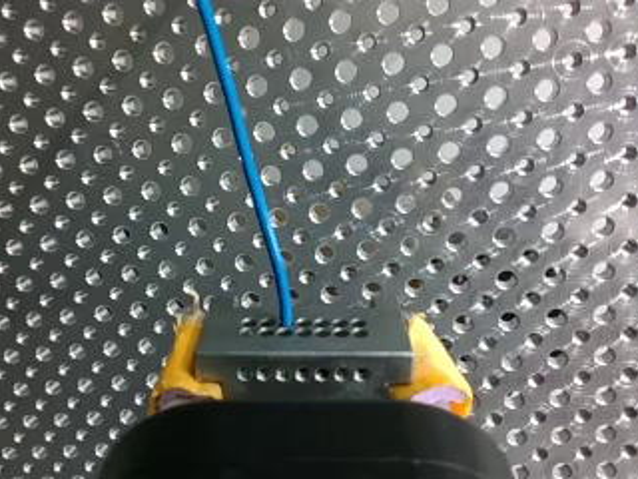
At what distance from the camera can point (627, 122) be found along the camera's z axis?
252 mm

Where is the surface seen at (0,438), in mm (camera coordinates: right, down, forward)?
(-184, 115, 338)

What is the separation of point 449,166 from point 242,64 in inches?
4.00

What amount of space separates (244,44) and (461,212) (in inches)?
4.76

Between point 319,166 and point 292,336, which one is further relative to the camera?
point 319,166

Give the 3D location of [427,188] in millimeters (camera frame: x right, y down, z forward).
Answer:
(48, -22, 269)

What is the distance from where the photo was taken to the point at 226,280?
295 mm

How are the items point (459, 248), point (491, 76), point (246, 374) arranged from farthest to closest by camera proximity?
point (459, 248), point (491, 76), point (246, 374)

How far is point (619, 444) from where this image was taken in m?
0.288

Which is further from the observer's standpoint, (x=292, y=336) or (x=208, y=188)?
(x=208, y=188)

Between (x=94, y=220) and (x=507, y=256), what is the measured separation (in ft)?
0.650

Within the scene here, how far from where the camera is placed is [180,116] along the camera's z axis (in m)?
0.276

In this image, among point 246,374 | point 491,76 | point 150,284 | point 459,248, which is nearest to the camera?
point 246,374

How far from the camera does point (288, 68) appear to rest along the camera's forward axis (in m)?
0.265

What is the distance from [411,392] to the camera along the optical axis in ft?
0.367

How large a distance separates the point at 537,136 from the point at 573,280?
0.216ft

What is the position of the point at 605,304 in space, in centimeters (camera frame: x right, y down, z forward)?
(12.7, 2.9, 27.2)

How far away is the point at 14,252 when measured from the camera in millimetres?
308

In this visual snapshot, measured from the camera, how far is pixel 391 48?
257 mm

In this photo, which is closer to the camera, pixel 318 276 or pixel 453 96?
pixel 453 96

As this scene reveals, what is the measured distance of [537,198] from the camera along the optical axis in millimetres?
264

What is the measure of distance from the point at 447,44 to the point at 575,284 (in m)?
0.118
